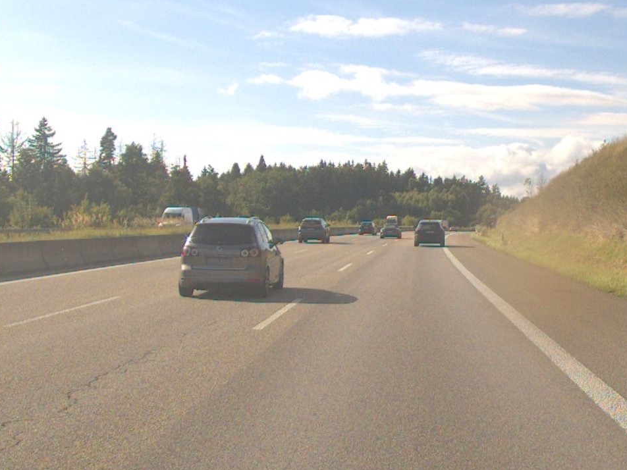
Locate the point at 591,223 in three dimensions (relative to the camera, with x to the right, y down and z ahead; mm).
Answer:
(13189, -522, 49452)

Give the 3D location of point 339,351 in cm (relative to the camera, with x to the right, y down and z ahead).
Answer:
(31, 132, 1266)

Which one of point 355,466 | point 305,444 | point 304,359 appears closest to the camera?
point 355,466

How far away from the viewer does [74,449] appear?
24.2 ft

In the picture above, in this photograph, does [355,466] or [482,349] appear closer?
[355,466]

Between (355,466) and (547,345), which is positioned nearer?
(355,466)

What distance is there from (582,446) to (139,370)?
17.3 ft

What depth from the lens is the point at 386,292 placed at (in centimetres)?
2305

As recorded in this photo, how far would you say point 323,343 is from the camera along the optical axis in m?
13.5

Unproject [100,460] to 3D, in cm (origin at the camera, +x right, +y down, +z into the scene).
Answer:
(-135, 138, 702)

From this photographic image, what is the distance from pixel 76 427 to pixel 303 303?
38.5 ft

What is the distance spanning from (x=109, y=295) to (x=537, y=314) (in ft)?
29.2

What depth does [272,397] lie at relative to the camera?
31.0ft

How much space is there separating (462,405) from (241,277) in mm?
11009

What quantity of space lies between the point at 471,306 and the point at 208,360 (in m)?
8.24

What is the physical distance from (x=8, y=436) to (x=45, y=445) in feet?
1.90

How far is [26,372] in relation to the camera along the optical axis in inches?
432

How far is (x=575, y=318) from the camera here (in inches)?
659

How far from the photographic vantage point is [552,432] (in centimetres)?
771

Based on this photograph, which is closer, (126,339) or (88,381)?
(88,381)

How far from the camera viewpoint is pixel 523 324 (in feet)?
51.7

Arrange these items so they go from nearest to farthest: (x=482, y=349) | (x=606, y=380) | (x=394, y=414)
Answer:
(x=394, y=414) < (x=606, y=380) < (x=482, y=349)

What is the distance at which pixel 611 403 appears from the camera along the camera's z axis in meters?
8.98
